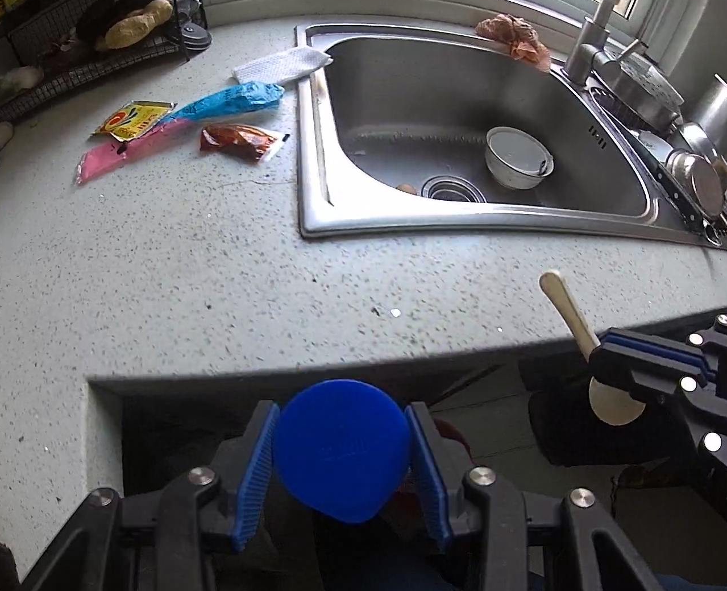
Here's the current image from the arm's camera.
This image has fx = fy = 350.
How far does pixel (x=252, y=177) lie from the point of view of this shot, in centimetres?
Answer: about 25.0 cm
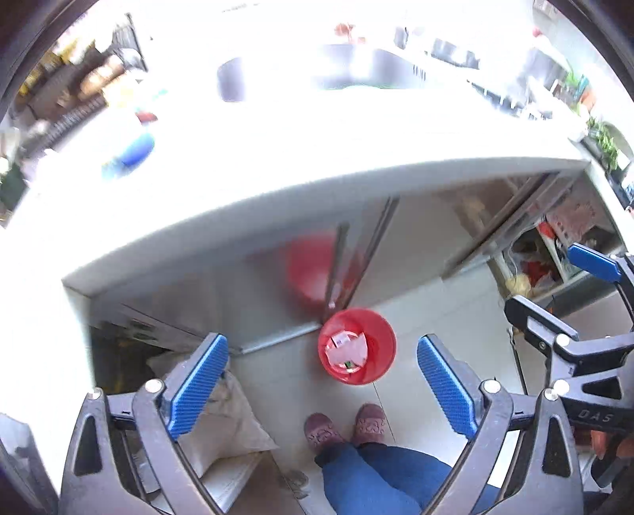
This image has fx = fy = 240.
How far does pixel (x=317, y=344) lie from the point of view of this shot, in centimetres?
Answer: about 85.4 cm
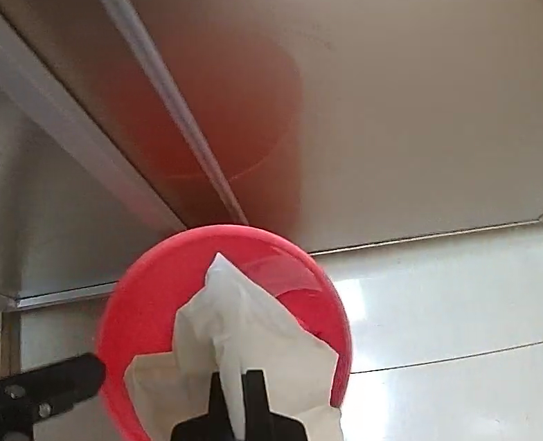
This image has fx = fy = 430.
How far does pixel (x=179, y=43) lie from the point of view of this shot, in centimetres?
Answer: about 17.8 cm
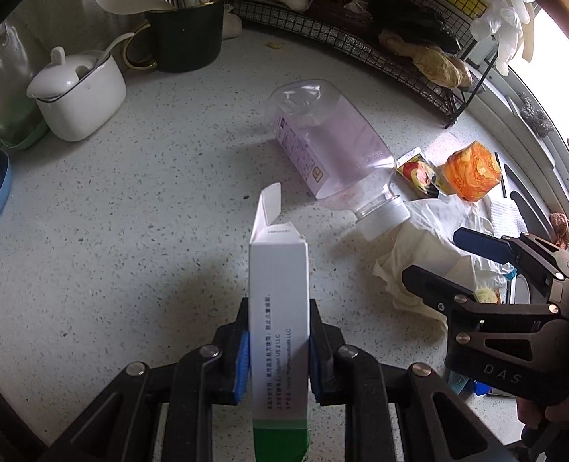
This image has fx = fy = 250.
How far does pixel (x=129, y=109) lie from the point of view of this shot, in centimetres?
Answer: about 19.0 cm
